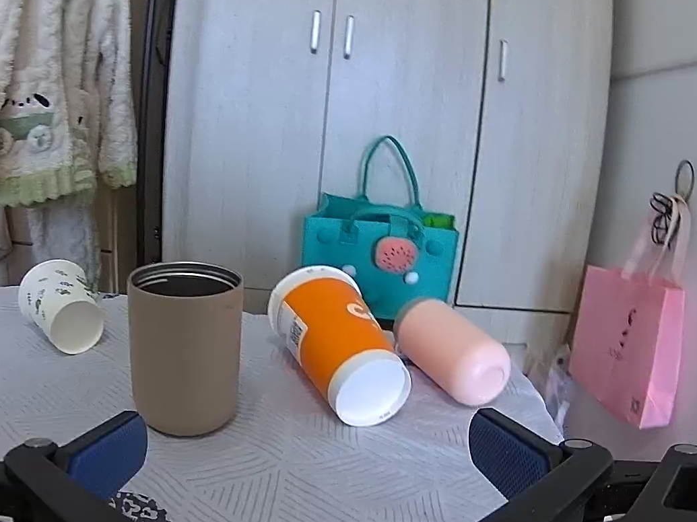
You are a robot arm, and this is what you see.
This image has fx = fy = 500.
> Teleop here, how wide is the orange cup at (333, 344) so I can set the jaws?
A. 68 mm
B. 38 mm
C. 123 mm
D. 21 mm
A.
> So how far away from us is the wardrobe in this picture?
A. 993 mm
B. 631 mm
A.
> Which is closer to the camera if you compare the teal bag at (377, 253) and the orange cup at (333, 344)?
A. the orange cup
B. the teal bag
A.
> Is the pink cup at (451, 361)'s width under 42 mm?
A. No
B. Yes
A.
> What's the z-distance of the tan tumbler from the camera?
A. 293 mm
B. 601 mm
A.
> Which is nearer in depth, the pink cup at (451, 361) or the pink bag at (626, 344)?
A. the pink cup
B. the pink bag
A.
